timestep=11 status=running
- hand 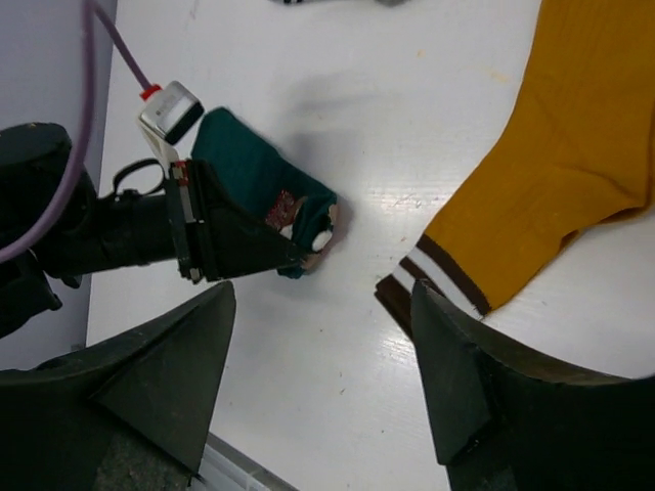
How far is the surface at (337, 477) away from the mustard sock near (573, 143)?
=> about 12.7 inches
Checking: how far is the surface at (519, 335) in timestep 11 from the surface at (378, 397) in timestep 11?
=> about 5.0 inches
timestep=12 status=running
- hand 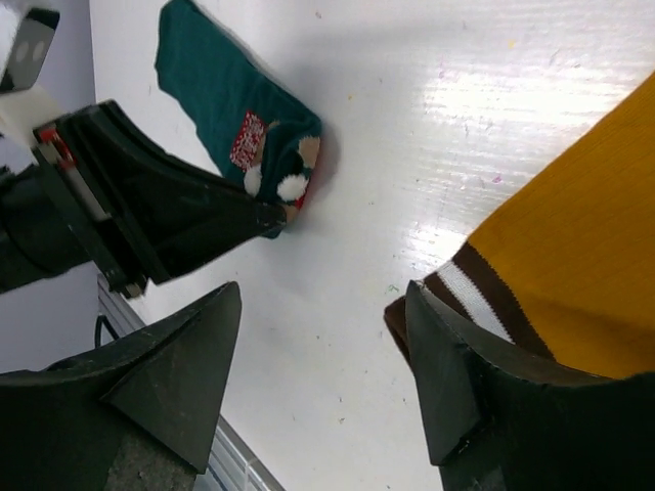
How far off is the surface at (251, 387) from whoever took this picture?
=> about 13.9 inches
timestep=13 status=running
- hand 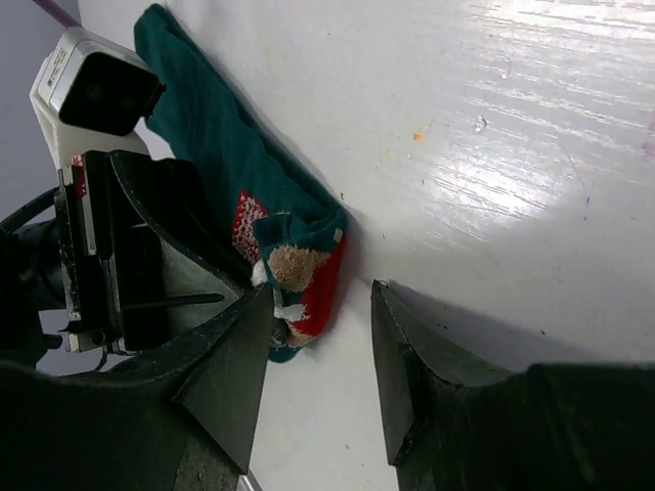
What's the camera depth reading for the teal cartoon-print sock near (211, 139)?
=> about 8.3 inches
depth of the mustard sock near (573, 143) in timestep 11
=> about 9.6 inches
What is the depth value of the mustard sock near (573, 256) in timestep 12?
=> about 5.7 inches
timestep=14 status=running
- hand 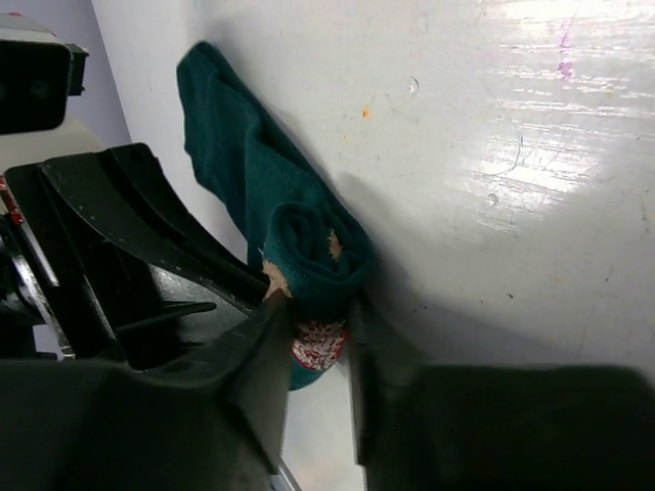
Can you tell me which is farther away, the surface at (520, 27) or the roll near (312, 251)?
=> the roll near (312, 251)
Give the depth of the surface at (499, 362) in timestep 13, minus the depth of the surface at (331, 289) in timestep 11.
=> -10.0 inches
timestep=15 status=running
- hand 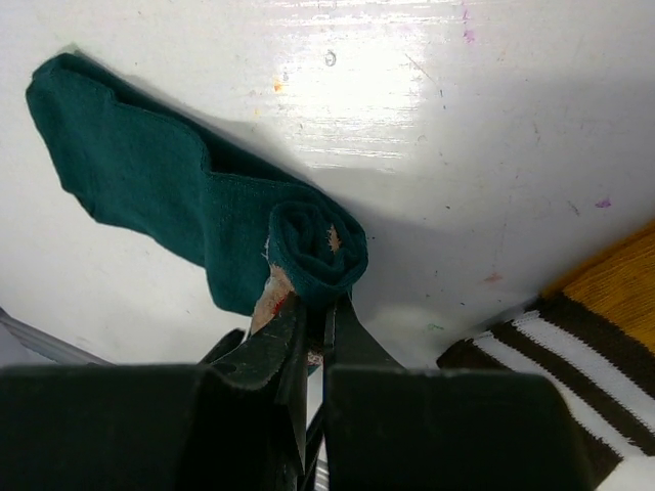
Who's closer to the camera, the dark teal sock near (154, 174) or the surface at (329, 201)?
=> the surface at (329, 201)
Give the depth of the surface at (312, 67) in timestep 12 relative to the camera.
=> about 9.5 inches
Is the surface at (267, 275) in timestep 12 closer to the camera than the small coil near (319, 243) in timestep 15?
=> nope
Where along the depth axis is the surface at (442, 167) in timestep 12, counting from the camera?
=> about 7.4 inches
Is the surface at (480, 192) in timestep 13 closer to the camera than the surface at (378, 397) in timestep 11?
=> yep
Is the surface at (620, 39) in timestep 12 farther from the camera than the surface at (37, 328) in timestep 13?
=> nope
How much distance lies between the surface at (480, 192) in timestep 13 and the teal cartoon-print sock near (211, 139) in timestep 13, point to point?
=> about 6.1 inches
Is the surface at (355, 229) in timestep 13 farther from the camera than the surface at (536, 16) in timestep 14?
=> yep
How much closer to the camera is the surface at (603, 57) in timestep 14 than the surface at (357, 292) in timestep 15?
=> 4.2 inches
